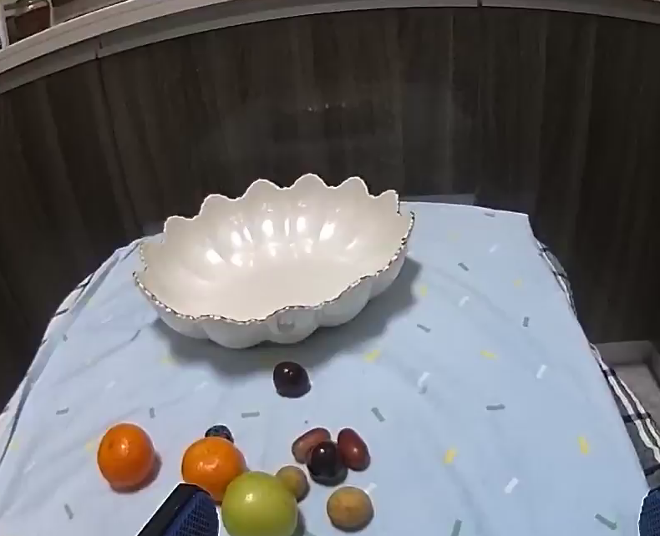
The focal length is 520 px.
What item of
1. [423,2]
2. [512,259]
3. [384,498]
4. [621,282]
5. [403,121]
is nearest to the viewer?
[384,498]

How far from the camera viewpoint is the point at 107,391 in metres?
0.44

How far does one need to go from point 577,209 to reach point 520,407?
0.57 m

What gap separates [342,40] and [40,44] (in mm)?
496

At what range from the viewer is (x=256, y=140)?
793 millimetres

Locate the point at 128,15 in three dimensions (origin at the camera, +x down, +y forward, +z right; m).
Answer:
(-0.383, 0.672, -0.317)

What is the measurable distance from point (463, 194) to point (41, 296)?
86.5 centimetres

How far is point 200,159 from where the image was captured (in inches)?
32.06

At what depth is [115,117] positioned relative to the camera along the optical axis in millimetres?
781

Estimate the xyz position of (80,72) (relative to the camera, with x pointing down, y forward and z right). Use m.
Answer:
(-0.329, 0.741, -0.421)

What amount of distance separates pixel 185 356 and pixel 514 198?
58.5 cm

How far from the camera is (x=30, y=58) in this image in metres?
0.71

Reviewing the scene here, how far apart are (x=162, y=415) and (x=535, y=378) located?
1.007ft

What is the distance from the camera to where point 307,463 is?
327mm

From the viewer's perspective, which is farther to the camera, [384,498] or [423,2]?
[423,2]

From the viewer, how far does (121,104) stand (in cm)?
76.9

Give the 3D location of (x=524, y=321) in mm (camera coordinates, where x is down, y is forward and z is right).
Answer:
(46, 437, 173)

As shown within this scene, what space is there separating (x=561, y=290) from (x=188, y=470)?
37.1cm

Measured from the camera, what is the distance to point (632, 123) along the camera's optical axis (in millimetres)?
710

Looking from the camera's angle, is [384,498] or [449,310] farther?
[449,310]

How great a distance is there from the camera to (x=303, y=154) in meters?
0.80

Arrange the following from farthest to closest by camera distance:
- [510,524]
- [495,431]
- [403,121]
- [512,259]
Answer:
[403,121] > [512,259] > [495,431] > [510,524]

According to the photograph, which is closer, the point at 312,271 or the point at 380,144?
the point at 312,271
